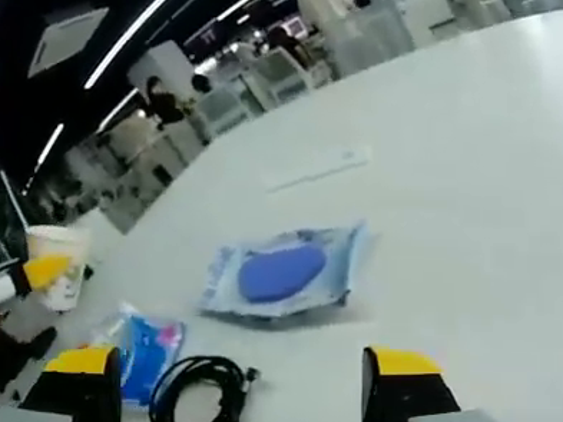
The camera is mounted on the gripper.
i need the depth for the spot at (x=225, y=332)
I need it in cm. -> Approximately 31.2cm
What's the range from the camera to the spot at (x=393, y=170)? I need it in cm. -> Approximately 39.0cm
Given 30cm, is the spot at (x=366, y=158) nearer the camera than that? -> Nope
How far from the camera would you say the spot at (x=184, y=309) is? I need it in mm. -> Approximately 385mm
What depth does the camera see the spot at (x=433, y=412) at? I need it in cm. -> Approximately 5.8cm
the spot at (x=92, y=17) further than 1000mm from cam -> Yep
